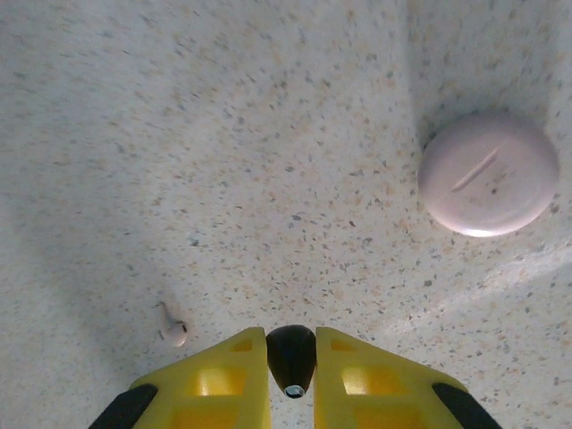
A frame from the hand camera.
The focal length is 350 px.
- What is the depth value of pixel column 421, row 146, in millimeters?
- 154 millimeters
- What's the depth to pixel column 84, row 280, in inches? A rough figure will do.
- 11 inches
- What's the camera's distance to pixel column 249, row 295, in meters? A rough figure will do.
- 0.22 meters
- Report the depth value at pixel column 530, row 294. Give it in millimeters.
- 159 millimeters
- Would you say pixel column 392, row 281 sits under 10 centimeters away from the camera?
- no
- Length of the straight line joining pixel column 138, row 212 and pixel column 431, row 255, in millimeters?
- 178 millimeters
